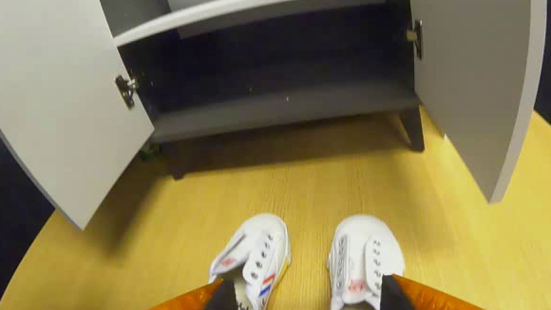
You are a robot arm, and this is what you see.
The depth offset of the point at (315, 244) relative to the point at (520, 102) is 0.242 meters.
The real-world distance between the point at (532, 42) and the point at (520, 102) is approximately 0.054 meters.
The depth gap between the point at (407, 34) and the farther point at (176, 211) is 0.160 meters.
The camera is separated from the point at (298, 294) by 0.351 meters.
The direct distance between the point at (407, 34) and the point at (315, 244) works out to 0.364 meters.
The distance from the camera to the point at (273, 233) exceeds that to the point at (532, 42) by 0.246 meters.
